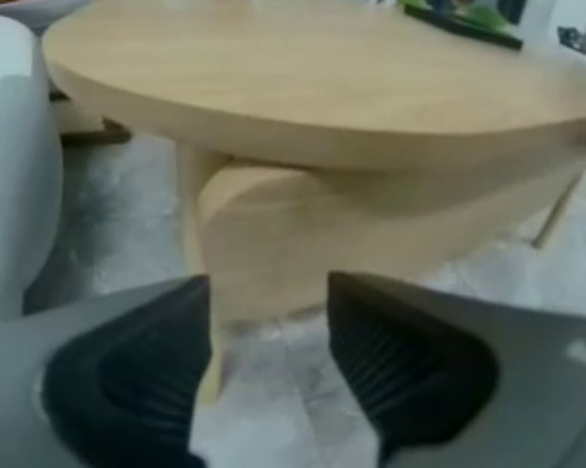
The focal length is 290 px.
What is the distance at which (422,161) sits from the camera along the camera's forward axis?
0.285 feet

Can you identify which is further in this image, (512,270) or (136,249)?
(512,270)

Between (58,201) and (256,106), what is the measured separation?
1.358 ft

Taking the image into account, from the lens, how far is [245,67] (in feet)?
0.308

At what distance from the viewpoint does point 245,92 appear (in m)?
0.079

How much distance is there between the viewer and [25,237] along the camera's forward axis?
27.3 centimetres

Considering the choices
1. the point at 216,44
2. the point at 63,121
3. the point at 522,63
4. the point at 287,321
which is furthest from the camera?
the point at 63,121

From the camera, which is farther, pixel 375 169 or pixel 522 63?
pixel 522 63

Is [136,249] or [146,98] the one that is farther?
[136,249]

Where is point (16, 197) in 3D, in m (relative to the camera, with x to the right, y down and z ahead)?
(-0.308, -0.015, 0.246)

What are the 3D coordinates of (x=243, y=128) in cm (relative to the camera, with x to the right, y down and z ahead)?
(-1.3, -2.8, 7.3)

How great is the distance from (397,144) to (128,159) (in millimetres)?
772

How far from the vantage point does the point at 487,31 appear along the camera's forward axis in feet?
0.817

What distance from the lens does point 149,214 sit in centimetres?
58.0

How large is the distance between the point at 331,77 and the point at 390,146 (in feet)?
0.133

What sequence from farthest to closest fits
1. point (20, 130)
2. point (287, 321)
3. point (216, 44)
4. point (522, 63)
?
1. point (287, 321)
2. point (20, 130)
3. point (522, 63)
4. point (216, 44)

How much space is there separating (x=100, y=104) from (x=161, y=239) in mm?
512

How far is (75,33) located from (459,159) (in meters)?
0.198

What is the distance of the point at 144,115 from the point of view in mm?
76

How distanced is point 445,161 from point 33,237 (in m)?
0.421

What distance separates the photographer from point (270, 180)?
0.090m

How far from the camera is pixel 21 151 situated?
25.1 centimetres

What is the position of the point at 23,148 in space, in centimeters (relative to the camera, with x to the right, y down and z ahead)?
(-32.3, -7.7, 25.3)
